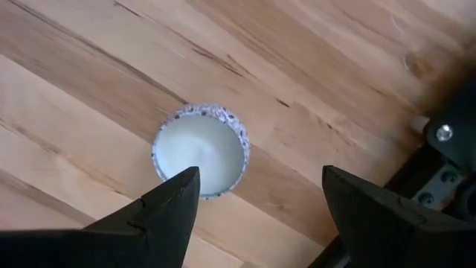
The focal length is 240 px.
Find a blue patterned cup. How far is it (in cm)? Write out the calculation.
Location: (201, 141)
Endpoints: (159, 129), (246, 166)
Apparent size = sqrt((246 - 159)^2 + (166 - 129)^2) = 95 px
Actual size ≈ 5.7 cm
Distance from the camera = focal length * actual size / apparent size = 240 * 5.7 / 95 = 14.4 cm
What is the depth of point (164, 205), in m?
0.07
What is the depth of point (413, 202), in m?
0.07
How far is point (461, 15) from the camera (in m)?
0.16
